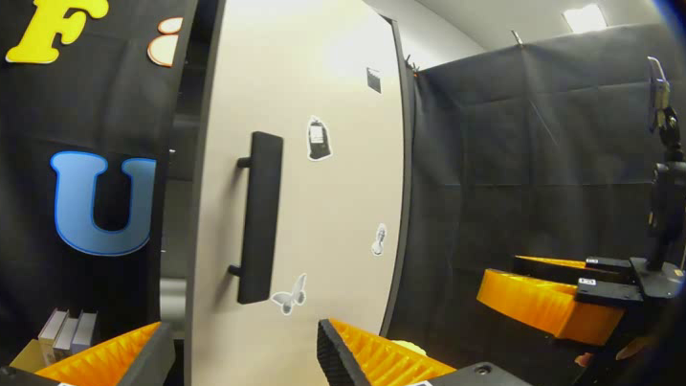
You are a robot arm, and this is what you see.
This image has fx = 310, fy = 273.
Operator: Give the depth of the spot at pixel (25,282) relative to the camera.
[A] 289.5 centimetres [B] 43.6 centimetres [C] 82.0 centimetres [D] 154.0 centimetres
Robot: [B]
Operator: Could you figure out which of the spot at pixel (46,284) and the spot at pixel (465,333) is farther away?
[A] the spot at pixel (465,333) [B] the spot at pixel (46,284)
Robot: [A]
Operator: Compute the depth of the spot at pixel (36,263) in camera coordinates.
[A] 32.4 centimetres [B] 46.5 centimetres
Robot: [B]
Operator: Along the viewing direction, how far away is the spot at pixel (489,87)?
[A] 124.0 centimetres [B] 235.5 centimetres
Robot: [A]
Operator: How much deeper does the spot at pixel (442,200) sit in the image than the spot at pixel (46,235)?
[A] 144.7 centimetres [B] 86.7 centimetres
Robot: [B]
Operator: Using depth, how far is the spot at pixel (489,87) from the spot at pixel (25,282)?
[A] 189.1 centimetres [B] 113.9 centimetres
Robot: [A]
